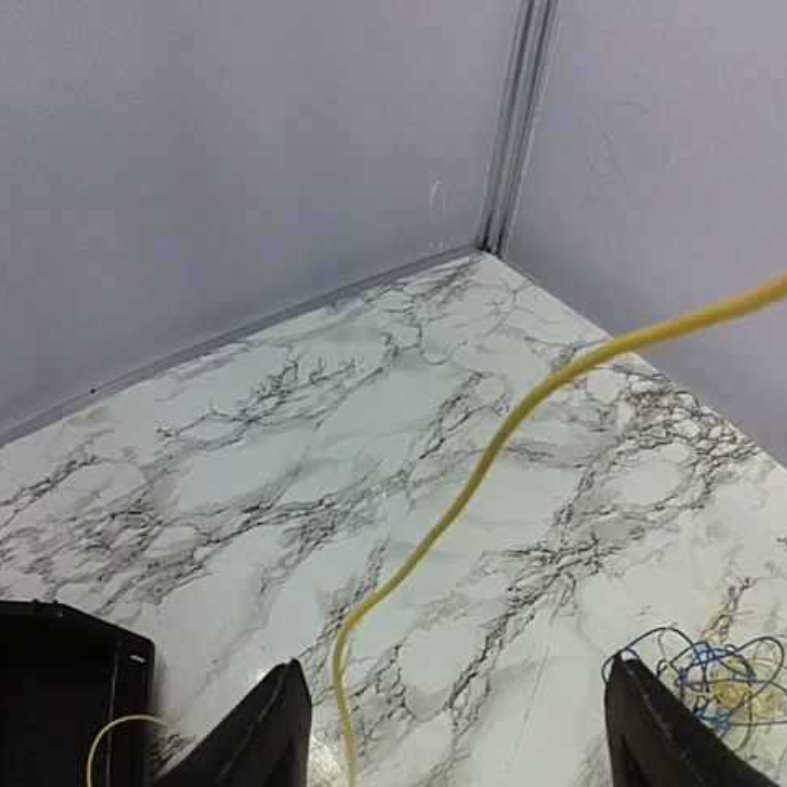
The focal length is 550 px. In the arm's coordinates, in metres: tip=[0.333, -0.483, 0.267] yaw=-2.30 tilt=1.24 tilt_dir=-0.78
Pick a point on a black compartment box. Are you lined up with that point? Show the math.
Black compartment box: pixel (22, 679)
Where the gripper would land if it went straight down: below the image
Gap right in the image ≈ -0.258 m
Gap up in the image ≈ 0.032 m
Image right, in the arm's axes = (cos(yaw), sin(yaw)) = (cos(-2.30), sin(-2.30)) = (-0.666, -0.746)
Image up, in the arm's axes = (-sin(yaw), cos(yaw)) = (0.746, -0.666)
Move = gap right × image right + gap up × image up = -0.258 × (-0.666, -0.746) + 0.032 × (0.746, -0.666) = (0.196, 0.171) m
Target = tip + move = (0.333, -0.483) + (0.196, 0.171) = (0.529, -0.312) m
Distance to move = √(0.196² + 0.171²) = 0.260 m
Lined up (within 0.02 m)? 0.260 ≥ 0.02, so no
